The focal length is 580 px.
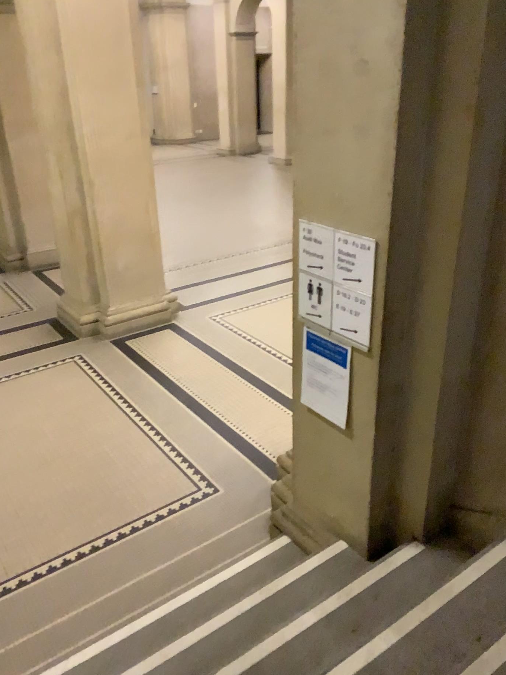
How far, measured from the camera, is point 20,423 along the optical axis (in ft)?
14.5

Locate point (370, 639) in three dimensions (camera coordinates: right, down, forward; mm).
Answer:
(407, 1047, 2039)

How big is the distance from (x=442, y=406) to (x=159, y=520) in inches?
74.6

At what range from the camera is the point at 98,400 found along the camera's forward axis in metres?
4.67

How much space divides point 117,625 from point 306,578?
885 mm

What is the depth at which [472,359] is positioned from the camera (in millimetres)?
2323

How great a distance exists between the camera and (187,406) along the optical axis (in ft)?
14.9

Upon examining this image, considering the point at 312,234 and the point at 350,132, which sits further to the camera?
the point at 312,234

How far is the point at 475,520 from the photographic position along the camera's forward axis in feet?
8.19

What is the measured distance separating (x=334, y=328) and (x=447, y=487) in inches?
33.6

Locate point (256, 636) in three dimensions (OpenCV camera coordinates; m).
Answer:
(0.01, 1.15, 2.26)

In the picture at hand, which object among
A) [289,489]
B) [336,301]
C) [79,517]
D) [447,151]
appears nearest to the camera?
[447,151]

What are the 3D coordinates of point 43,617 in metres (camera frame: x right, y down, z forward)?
(-1.01, 1.35, 2.83)

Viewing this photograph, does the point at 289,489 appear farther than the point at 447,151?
Yes

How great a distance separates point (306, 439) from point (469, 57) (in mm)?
1758

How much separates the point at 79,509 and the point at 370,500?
6.05 feet

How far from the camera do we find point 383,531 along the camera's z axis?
107 inches

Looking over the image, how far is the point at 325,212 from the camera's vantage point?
2.29m

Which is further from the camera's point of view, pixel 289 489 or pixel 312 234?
pixel 289 489

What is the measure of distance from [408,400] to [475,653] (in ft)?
2.96

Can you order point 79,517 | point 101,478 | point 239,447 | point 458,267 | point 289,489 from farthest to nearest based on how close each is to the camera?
1. point 239,447
2. point 101,478
3. point 79,517
4. point 289,489
5. point 458,267

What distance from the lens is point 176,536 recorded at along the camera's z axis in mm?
3315

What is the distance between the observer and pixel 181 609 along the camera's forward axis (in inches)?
106
